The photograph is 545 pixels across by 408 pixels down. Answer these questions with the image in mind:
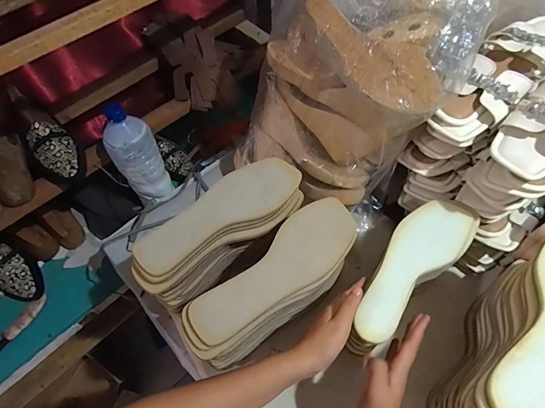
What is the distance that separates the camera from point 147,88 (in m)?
0.914

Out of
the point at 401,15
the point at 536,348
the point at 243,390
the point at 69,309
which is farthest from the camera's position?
the point at 69,309

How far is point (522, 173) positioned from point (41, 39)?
0.645 metres

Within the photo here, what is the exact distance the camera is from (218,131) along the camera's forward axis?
3.095 feet

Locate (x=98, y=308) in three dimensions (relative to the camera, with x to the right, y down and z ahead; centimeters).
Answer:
(-37.0, 22.2, 75.0)

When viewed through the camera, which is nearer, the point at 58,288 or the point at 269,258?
the point at 269,258

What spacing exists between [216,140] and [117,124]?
1.175ft

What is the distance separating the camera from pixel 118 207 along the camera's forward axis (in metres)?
0.831

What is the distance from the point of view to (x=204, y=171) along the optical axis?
2.416 ft

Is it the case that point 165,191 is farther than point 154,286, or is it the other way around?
point 165,191

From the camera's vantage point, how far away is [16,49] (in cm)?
47.2

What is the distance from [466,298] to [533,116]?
12.16 inches

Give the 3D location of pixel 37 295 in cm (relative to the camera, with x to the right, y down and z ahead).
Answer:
(-47.6, 18.6, 71.8)

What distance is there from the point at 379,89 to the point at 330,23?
4.20 inches

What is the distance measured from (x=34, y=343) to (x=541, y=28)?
1012 millimetres

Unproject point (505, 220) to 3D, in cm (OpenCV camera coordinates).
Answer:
(35.1, 2.5, 53.2)

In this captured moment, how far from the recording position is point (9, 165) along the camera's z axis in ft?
2.043

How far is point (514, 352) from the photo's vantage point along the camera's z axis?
0.328 m

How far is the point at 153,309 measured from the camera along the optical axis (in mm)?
577

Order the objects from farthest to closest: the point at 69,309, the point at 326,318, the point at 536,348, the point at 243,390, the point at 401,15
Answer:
the point at 69,309
the point at 401,15
the point at 326,318
the point at 243,390
the point at 536,348

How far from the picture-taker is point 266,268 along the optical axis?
424mm

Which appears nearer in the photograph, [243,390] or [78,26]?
[243,390]

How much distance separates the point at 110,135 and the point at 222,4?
1.753ft
